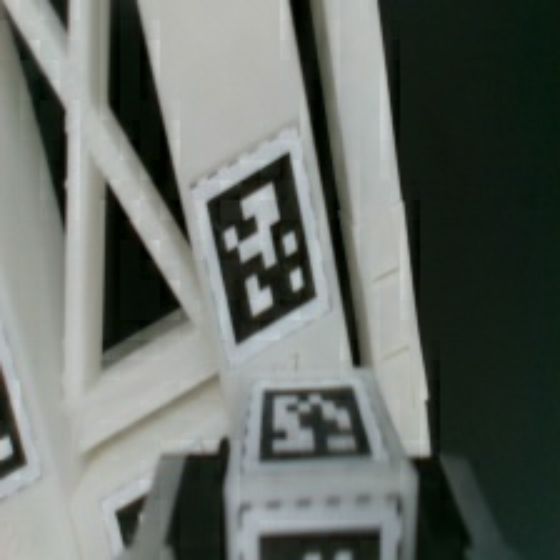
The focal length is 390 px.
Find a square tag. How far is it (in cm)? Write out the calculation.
Position in the image: (261, 248)
Edges: (205, 258), (315, 236)
Apparent span = sqrt((315 - 205)^2 + (258 - 236)^2) = 112 px
Physical span ≈ 2.7 cm
Depth = focal length * physical span / apparent span = 390 * 2.7 / 112 = 9.4 cm
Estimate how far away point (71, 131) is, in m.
0.099
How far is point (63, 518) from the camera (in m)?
0.100
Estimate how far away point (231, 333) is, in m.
0.098
